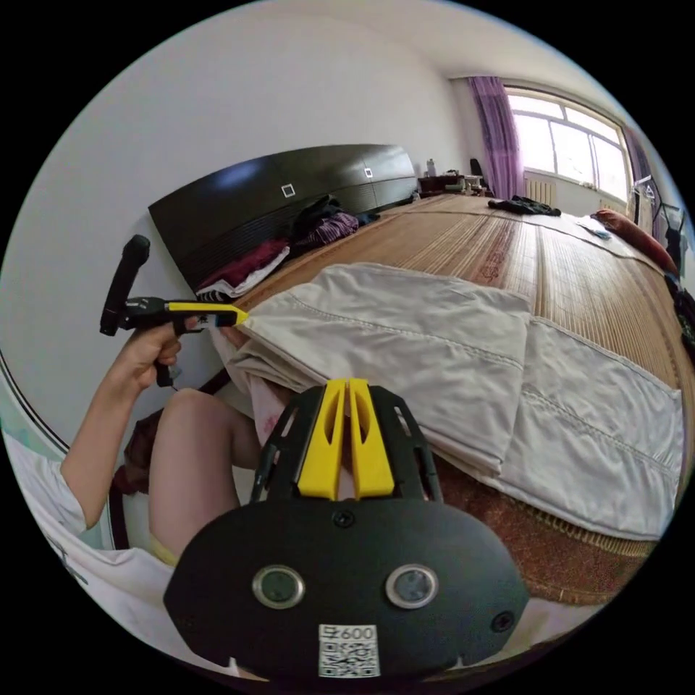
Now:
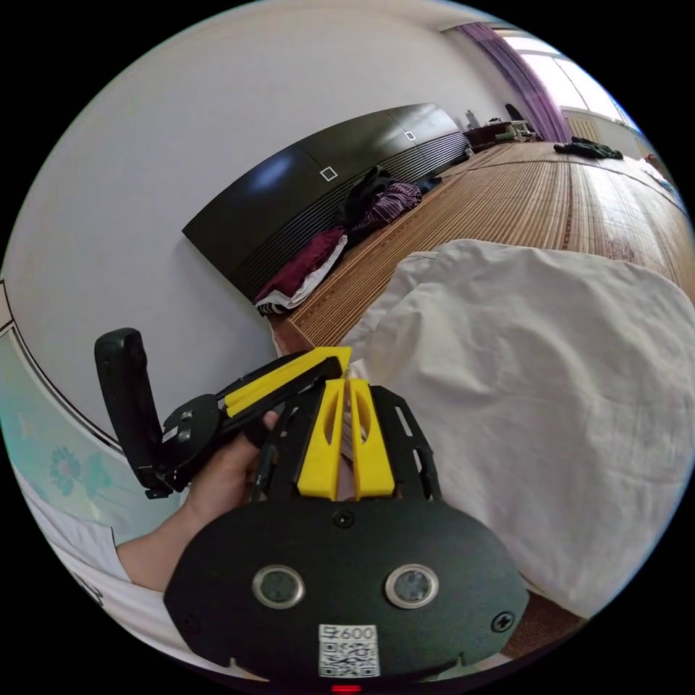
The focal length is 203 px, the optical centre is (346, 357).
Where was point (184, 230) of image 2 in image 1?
[149, 207]
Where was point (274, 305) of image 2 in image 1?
[217, 293]
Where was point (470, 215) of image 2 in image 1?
[384, 248]
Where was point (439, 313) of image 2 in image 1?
[336, 301]
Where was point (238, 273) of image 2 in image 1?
[187, 260]
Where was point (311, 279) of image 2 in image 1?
[253, 277]
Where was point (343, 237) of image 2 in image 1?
[286, 248]
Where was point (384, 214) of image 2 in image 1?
[324, 237]
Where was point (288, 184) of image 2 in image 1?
[252, 191]
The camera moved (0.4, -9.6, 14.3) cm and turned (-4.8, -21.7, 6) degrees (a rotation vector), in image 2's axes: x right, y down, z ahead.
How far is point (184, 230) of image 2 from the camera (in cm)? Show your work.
In image 1: (149, 207)
Lens distortion: too large to triangulate
Depth ~ 71.1 cm
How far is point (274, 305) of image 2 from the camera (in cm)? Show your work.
In image 1: (217, 293)
Lens distortion: too large to triangulate
Depth ~ 66.4 cm
